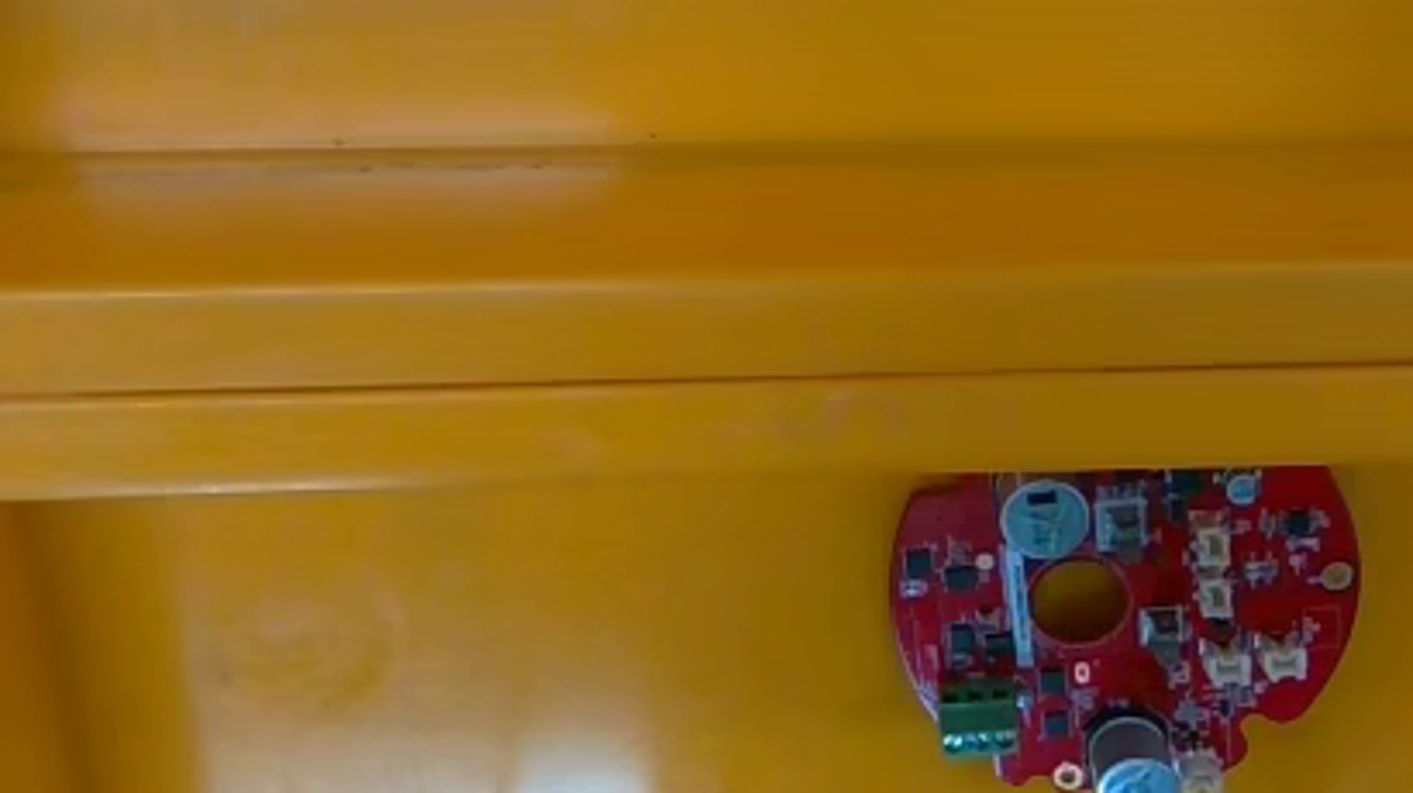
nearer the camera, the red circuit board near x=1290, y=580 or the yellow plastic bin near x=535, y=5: The yellow plastic bin.
